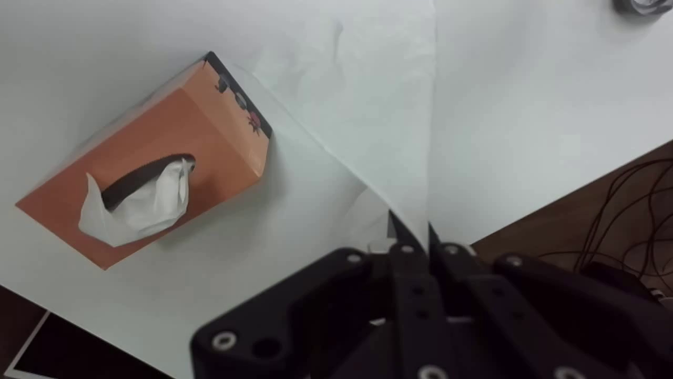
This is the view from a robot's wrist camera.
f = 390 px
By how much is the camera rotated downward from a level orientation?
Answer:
56 deg
